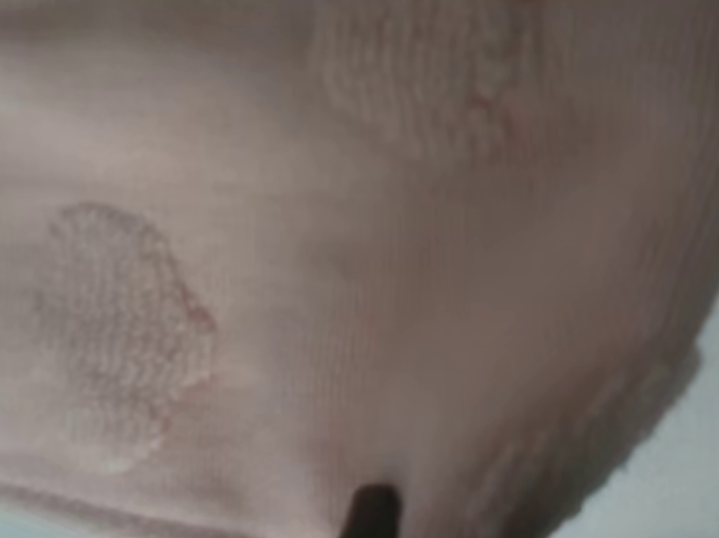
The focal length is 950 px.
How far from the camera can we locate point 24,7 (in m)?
0.132

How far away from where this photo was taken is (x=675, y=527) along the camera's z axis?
14.9cm

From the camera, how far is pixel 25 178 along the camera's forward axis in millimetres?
142

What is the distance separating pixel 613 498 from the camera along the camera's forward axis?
14.8 cm

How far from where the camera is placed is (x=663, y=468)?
146 millimetres

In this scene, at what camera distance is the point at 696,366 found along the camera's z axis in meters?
0.139

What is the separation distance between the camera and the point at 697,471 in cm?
14.5
